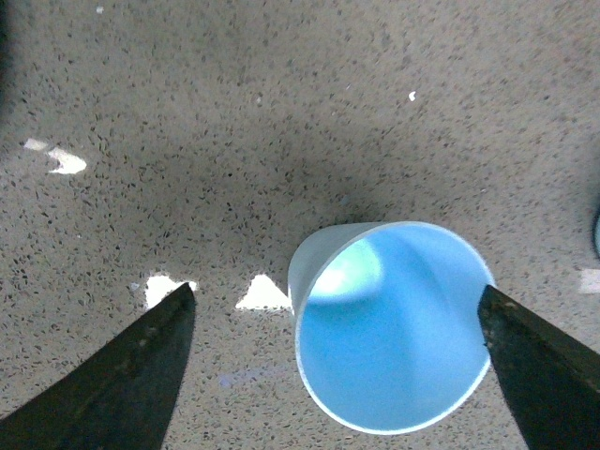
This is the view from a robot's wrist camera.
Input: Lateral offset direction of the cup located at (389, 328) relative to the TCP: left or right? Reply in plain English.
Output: The answer is right.
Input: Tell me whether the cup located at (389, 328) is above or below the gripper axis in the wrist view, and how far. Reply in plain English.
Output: Around 6.7 cm down, I think.
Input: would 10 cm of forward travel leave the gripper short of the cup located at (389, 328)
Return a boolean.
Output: False
